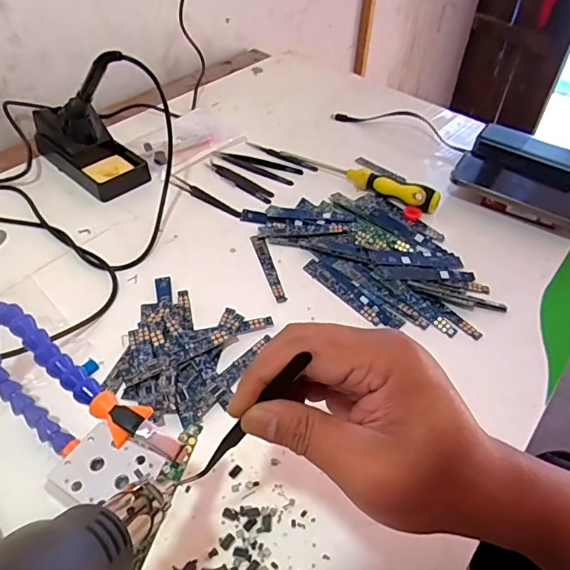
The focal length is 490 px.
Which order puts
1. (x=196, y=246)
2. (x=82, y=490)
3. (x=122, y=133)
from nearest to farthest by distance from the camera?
1. (x=82, y=490)
2. (x=196, y=246)
3. (x=122, y=133)

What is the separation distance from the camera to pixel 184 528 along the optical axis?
13.14 inches

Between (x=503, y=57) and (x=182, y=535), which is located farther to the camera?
(x=503, y=57)

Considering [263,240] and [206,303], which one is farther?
[263,240]

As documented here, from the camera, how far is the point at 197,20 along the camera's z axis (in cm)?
80.3

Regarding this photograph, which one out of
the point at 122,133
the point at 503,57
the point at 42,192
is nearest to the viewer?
the point at 42,192

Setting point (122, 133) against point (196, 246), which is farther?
point (122, 133)

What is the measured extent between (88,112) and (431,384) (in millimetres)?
527

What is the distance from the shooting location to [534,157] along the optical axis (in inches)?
23.46

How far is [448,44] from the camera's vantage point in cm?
160.4

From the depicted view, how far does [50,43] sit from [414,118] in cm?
50.8

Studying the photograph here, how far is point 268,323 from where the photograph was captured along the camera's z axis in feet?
1.499

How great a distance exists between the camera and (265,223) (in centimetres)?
55.2

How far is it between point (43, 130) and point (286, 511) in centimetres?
53.6

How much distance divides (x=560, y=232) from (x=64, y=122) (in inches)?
23.08

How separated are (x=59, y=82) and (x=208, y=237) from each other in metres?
0.360

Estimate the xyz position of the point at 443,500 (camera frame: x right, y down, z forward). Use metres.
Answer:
(0.070, 0.095, 0.215)

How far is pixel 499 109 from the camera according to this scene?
5.851 ft

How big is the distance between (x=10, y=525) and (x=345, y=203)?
441mm

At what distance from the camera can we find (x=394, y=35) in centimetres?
134.1

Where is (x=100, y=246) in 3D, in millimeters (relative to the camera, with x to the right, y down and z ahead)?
(-192, -40, 511)

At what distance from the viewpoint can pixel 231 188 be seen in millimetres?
597

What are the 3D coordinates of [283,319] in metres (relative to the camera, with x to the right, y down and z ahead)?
(-0.002, 0.033, 0.463)
